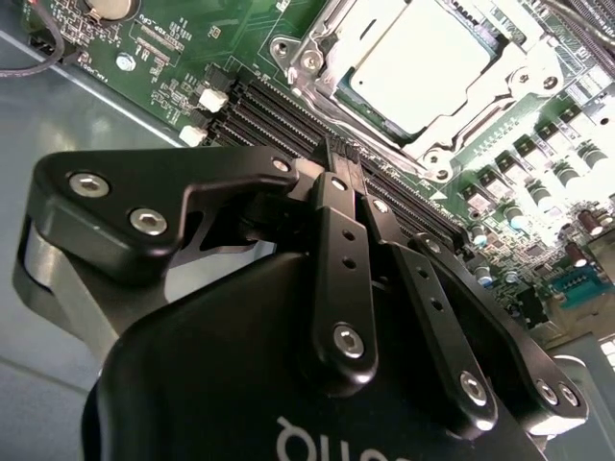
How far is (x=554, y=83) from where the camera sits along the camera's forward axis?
15.4 centimetres

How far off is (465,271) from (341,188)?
49 millimetres

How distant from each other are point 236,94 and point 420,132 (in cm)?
8.1

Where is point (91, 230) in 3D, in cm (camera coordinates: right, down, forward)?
(-3.8, 0.0, 6.8)

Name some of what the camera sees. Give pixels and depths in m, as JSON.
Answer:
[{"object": "cpu", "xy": [423, 59], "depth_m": 0.147}]

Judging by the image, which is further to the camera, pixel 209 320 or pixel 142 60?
pixel 142 60

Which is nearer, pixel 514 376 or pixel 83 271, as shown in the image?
pixel 83 271

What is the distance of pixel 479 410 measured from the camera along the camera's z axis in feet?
0.228

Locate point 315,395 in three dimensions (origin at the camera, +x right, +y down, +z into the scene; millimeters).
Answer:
(2, 28, 65)

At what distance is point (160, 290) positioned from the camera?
7.8cm

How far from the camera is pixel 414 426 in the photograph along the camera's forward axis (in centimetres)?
6.9

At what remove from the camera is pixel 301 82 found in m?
0.162

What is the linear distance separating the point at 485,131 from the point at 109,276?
0.163 m

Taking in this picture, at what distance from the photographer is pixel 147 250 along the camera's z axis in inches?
2.74

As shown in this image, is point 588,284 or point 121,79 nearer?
point 121,79

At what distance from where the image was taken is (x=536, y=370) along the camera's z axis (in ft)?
0.308

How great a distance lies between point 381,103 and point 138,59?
0.108 metres

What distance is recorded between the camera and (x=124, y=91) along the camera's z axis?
17.8 cm
